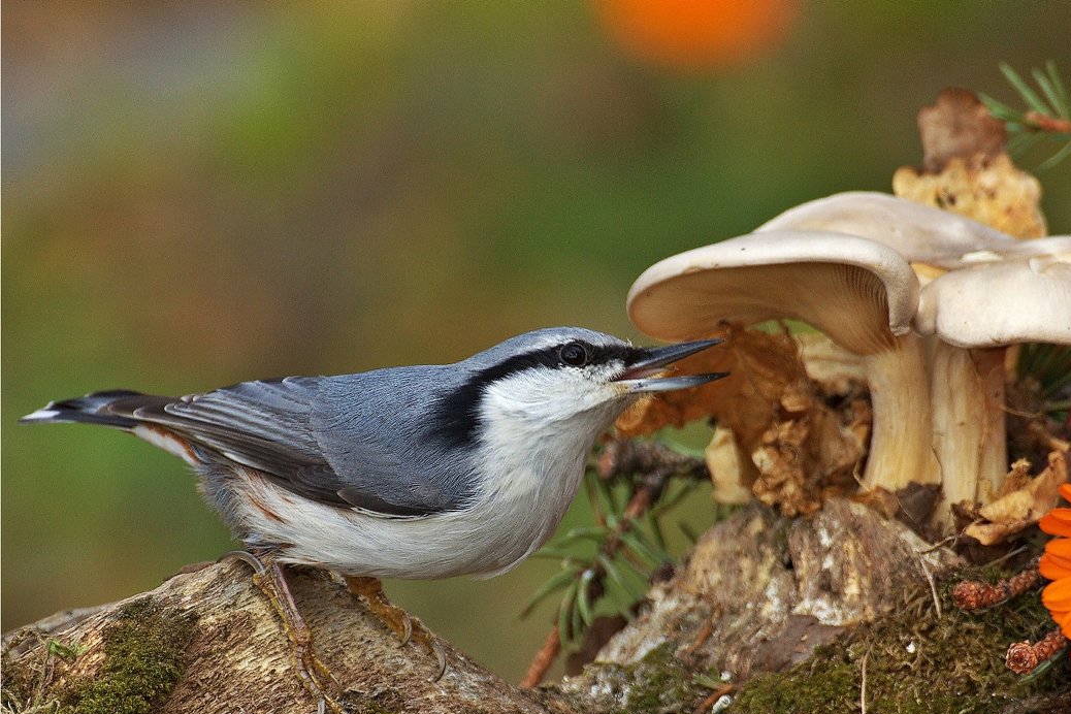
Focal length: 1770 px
**Question:** Work out how long the bird is.
(A) 226 millimetres
(B) 135 millimetres
**Answer:** (B)

